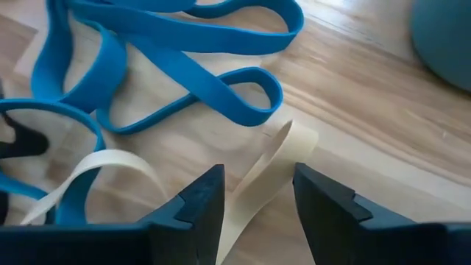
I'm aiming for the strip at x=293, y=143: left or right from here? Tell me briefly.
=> From what I can see, right.
